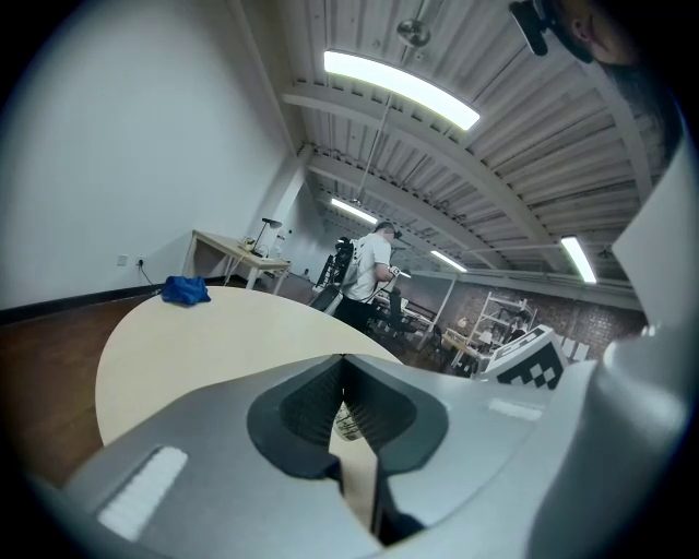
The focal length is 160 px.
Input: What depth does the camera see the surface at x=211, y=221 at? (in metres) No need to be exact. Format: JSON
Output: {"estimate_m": 1.6}
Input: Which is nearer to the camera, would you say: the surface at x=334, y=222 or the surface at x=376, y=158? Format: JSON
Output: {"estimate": "surface at x=376, y=158"}
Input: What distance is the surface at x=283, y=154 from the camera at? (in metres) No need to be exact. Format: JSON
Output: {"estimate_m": 2.2}
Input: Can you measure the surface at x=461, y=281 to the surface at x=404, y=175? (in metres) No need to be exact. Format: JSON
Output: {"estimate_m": 3.5}
